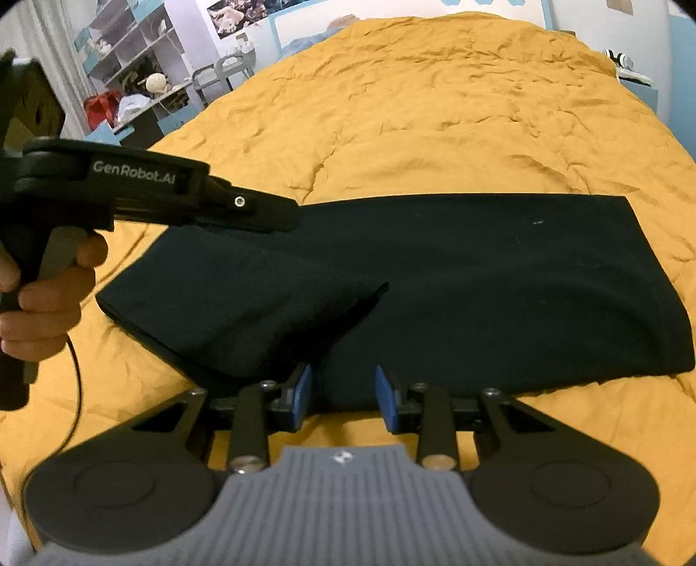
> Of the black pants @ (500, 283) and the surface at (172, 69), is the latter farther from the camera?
Yes
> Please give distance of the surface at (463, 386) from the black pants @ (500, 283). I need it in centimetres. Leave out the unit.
8.2
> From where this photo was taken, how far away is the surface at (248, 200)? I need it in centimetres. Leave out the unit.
15.0
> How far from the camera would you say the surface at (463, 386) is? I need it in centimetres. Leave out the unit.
16.0
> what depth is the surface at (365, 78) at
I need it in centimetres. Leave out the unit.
85.0
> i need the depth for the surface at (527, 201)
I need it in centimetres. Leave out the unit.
25.5
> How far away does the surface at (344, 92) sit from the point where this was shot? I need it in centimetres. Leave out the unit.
77.9
